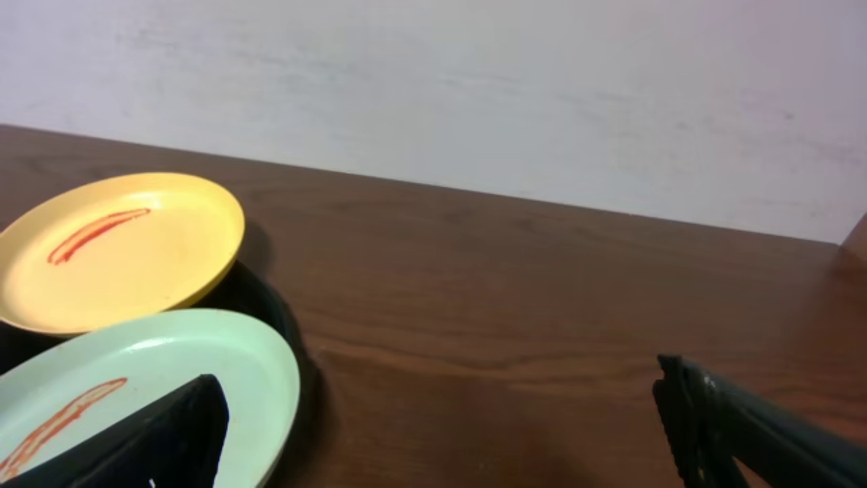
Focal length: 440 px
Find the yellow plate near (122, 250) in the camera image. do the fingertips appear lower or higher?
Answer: lower
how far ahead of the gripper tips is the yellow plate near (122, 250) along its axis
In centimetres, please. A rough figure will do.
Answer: approx. 25cm
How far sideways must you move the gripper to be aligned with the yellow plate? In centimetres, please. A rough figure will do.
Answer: 26cm to the left
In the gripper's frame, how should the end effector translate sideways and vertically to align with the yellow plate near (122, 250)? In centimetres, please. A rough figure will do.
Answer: 26cm to the left; 9cm down
